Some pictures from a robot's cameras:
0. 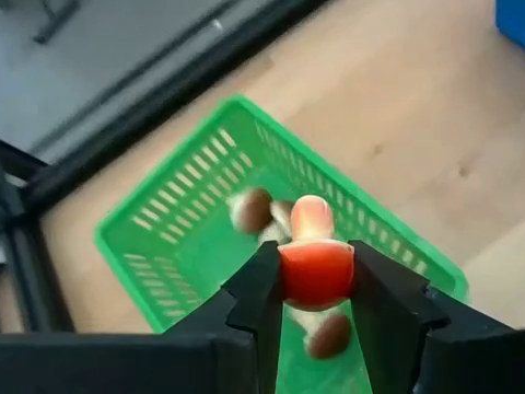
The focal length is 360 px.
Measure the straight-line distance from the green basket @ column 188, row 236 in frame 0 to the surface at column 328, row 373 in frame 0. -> 11.9 centimetres.
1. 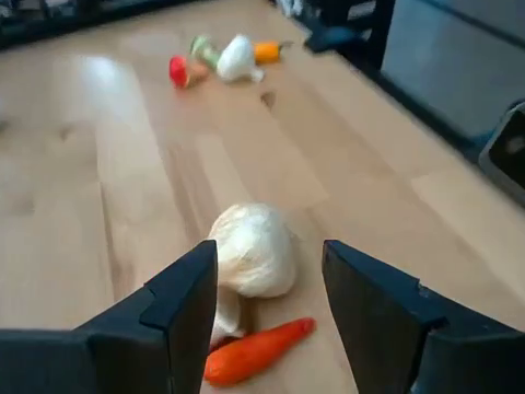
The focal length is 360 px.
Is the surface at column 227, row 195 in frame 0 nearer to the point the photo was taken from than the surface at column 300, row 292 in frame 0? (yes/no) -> No.
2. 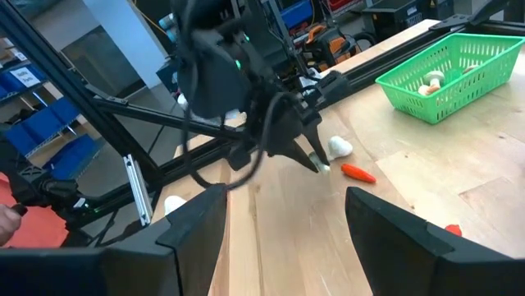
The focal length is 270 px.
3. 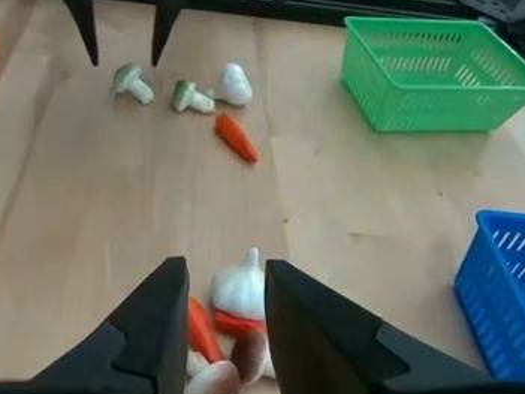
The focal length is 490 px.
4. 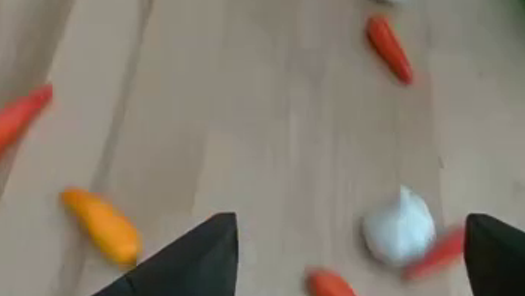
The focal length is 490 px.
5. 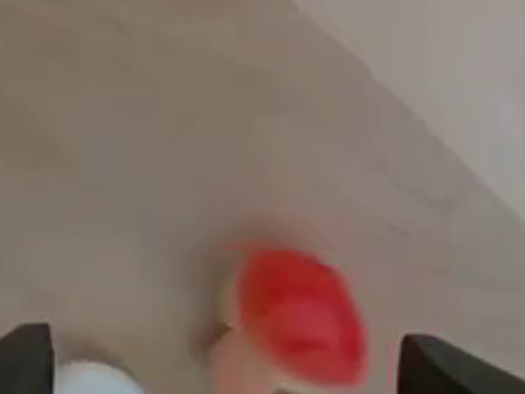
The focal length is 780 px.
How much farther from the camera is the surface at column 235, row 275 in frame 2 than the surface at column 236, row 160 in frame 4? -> 6.0 centimetres.
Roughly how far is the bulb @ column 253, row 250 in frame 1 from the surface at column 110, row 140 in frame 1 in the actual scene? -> 18.7 centimetres.
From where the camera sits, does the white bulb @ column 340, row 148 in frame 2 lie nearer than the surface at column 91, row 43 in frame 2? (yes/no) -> Yes.
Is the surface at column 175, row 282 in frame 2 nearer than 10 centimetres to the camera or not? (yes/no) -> Yes.
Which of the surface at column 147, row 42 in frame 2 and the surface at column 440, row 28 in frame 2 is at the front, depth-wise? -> The surface at column 440, row 28 in frame 2.
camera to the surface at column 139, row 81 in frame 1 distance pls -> 34.1 centimetres.
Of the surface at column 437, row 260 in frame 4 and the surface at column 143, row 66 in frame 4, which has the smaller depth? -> The surface at column 437, row 260 in frame 4.
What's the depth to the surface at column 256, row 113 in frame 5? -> 13.7 centimetres.
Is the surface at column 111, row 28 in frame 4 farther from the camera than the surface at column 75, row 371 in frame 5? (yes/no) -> Yes.
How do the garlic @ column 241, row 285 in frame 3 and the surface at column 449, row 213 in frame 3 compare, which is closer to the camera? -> The garlic @ column 241, row 285 in frame 3.
